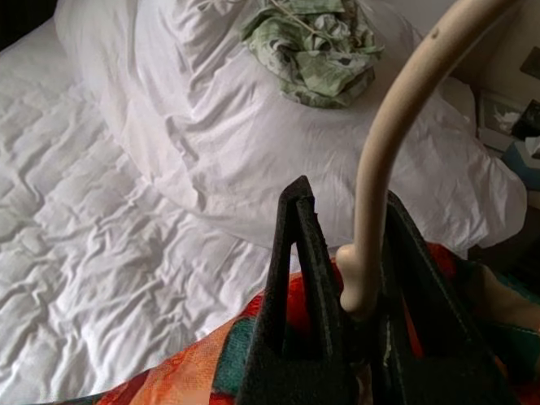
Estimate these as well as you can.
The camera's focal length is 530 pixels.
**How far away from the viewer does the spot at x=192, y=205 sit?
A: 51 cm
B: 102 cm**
B

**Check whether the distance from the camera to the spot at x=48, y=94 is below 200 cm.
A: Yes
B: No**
A

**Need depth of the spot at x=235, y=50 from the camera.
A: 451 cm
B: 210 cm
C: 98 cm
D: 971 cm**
C

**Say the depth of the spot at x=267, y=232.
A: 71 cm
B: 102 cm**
B

